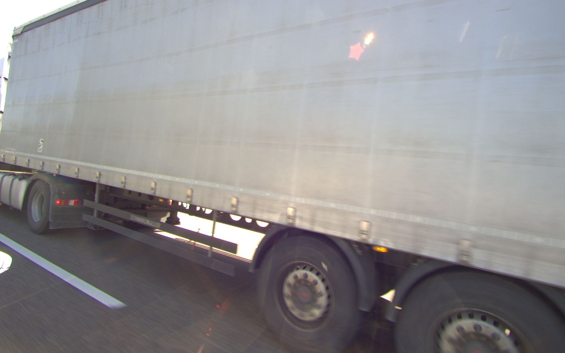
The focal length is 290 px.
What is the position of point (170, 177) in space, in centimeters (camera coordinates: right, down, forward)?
(-134, -8, 344)

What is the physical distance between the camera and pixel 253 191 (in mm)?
2781

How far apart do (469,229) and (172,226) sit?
16.7 ft

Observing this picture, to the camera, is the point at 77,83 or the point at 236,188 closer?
the point at 236,188

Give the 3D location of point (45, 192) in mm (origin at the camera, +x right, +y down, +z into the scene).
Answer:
(-4293, 147, 5225)

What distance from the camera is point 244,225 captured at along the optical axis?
3463 mm

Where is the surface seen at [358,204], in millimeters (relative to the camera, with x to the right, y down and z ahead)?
(556, 147, 2165)

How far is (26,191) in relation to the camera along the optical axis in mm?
5662

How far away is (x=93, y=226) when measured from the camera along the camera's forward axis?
14.9 feet

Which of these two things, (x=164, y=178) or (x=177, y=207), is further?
(x=177, y=207)

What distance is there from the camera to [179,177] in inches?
130

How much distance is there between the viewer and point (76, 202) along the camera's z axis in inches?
183

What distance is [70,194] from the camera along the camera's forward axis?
4.76 metres

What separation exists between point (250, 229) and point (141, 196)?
166 cm

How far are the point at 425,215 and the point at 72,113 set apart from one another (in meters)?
5.52

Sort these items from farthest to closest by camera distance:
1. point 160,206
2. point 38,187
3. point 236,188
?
point 38,187
point 160,206
point 236,188

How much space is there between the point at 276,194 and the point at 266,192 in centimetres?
12

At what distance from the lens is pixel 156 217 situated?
5.36m

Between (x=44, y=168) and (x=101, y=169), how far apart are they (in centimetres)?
193

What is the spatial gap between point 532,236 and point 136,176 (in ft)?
13.0

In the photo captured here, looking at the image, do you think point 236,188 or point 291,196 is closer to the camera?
point 291,196

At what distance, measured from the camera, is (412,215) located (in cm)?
200

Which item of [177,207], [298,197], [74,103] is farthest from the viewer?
[74,103]
